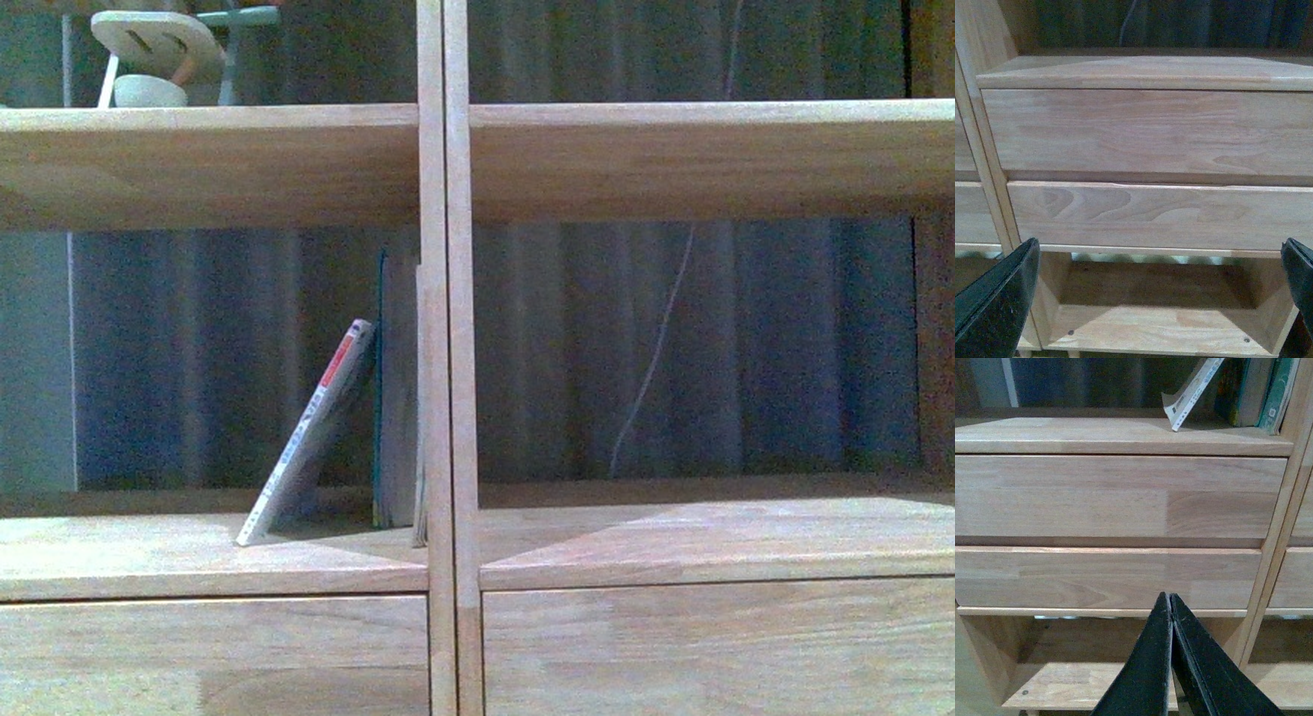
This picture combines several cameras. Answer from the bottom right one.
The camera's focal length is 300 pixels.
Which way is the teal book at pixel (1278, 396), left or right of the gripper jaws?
Right
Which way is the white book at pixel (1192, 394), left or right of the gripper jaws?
Right
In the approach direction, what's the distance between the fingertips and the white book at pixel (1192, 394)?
0.400 m
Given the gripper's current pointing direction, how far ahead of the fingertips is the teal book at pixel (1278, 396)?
0.389 m
